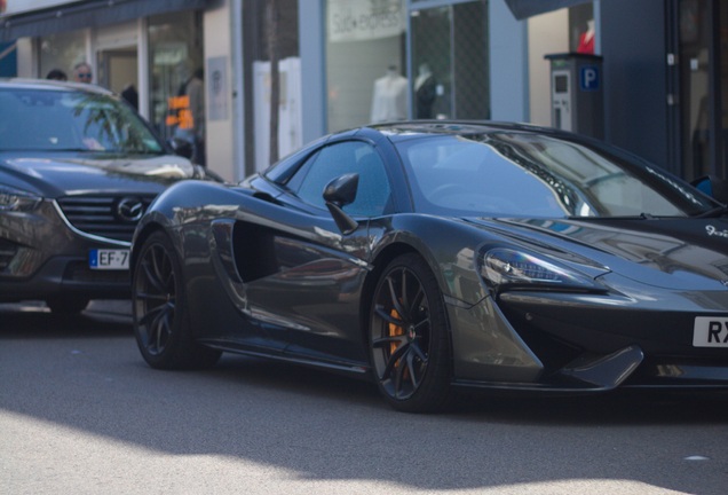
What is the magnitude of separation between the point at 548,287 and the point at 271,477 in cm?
141

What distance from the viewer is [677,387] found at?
19.5 ft

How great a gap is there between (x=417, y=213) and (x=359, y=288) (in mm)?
428

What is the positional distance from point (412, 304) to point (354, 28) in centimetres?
1374

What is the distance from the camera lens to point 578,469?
5.23 m

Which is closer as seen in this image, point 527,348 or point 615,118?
point 527,348

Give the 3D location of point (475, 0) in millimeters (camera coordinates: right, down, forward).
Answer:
(1222, -2701, 17031)

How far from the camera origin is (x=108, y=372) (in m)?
8.34

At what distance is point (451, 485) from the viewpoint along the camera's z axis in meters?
5.01

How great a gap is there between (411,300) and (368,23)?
13345mm

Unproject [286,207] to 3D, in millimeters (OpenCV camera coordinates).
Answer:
(-375, -192, 7543)

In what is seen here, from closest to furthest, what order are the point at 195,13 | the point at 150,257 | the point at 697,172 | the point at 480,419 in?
the point at 480,419 < the point at 150,257 < the point at 697,172 < the point at 195,13

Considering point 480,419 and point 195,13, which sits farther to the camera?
point 195,13

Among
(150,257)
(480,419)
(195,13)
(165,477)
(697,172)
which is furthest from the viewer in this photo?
(195,13)

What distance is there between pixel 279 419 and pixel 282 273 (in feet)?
3.41

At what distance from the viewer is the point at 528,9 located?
12.7 metres

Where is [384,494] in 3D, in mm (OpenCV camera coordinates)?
(63, 776, 4891)

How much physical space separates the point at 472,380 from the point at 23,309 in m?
7.34

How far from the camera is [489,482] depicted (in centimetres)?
504

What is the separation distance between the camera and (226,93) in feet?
75.3

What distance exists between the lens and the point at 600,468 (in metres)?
5.25

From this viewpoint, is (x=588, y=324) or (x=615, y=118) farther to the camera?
(x=615, y=118)

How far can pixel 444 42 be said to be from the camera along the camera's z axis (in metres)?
17.7
